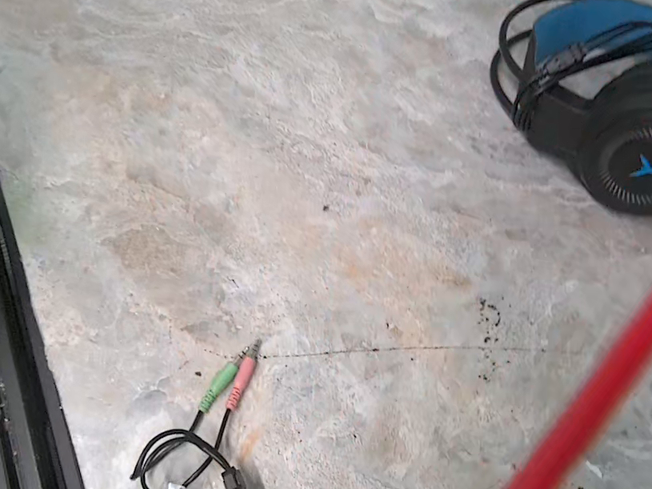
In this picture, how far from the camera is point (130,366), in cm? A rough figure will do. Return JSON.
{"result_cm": 34}
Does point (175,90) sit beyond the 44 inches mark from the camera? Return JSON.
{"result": false}
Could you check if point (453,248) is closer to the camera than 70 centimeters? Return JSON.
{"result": true}
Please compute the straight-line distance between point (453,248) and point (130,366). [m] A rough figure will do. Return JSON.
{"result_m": 0.25}
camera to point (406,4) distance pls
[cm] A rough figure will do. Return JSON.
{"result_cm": 55}
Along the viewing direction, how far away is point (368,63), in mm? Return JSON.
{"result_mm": 506}
